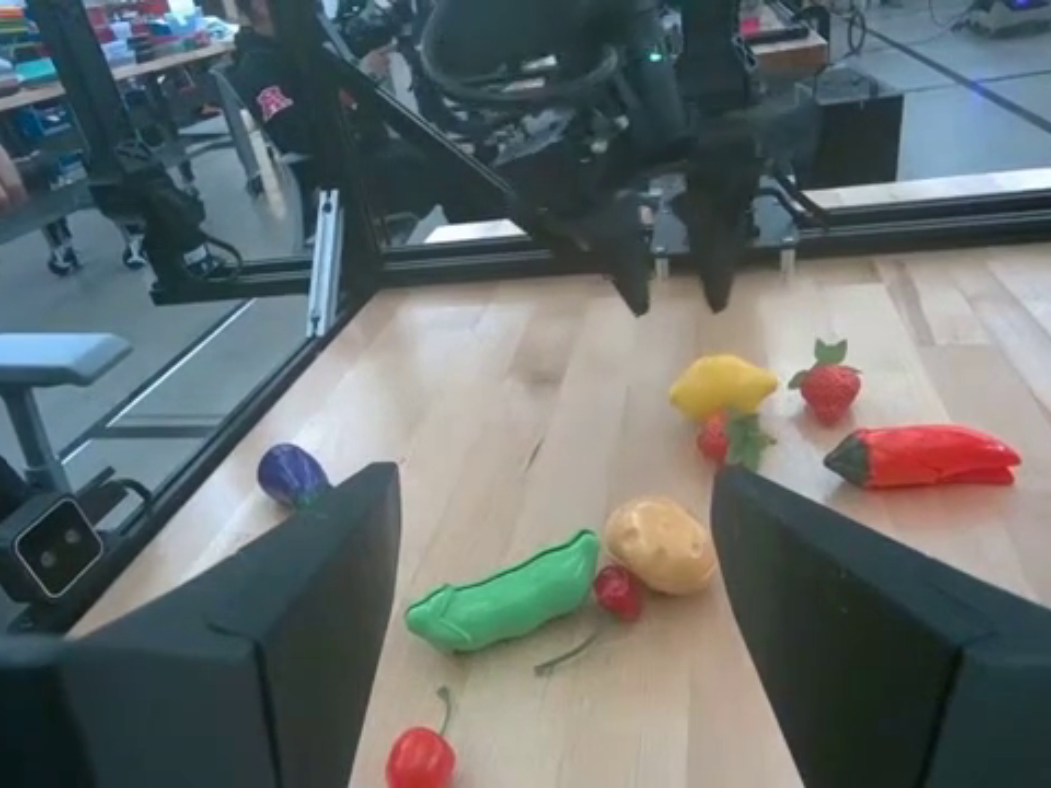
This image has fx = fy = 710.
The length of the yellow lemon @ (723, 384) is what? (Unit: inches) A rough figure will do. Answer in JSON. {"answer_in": 2}
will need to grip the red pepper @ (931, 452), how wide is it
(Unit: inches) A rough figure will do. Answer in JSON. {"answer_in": 1}
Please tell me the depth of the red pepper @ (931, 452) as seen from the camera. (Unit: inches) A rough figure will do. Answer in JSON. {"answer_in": 14}
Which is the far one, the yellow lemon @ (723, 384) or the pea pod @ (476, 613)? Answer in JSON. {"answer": "yellow lemon"}
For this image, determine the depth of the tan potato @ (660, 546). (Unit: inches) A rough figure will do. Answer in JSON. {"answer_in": 12}
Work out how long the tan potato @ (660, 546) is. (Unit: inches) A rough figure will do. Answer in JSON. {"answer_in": 2}
